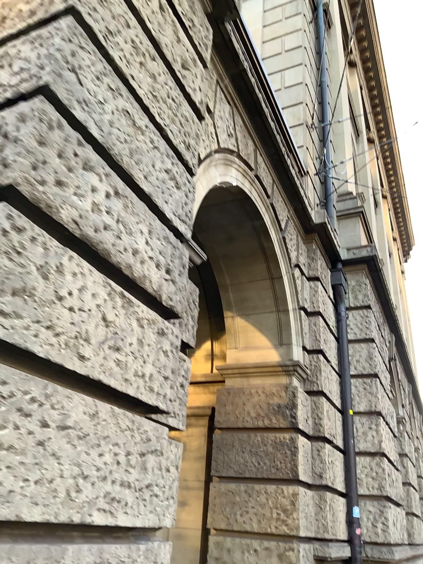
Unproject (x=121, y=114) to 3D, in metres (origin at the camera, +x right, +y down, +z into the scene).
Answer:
(-0.44, -0.80, 2.32)

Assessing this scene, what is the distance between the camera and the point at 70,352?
177cm

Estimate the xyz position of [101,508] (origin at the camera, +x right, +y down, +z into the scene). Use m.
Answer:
(-0.42, 0.89, 1.79)

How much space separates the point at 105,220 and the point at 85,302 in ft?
1.27

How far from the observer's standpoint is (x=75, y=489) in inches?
66.2

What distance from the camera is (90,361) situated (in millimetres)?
1863

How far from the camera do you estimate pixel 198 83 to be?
11.2ft

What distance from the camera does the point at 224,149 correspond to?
423 cm

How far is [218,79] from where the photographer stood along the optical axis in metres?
4.28

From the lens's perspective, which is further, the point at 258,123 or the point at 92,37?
the point at 258,123

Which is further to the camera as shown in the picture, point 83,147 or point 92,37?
point 92,37

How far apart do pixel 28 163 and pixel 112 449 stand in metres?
1.16

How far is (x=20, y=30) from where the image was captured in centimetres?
221

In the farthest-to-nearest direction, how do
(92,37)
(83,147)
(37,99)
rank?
(92,37) → (83,147) → (37,99)

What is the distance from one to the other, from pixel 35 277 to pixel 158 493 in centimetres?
117

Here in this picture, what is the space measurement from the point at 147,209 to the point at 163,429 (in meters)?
1.13

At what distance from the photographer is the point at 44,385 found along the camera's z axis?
5.31 feet

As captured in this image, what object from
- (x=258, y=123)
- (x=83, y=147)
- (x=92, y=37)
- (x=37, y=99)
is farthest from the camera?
(x=258, y=123)

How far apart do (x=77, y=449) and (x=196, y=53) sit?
2.88 m

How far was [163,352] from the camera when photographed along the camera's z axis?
243cm

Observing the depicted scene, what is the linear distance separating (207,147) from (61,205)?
2.13 metres

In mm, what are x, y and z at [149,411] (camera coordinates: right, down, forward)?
(-309, 690, 2379)

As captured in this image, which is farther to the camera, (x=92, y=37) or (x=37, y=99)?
(x=92, y=37)
